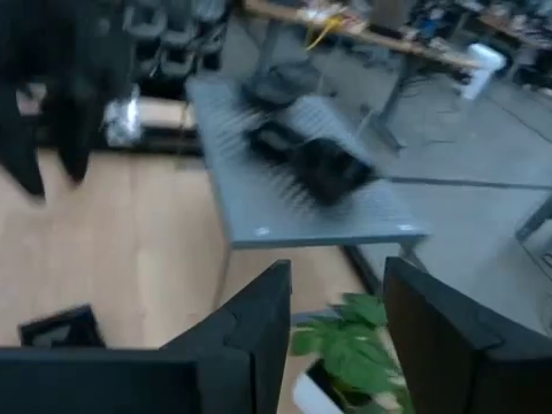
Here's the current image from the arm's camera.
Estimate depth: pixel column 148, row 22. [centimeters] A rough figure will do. 193cm
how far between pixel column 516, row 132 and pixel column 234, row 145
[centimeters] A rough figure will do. 467cm
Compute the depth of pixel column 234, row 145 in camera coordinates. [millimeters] 450mm
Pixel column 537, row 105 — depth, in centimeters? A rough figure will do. 492cm
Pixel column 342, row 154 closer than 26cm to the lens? no
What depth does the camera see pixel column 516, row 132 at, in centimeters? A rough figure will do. 408cm
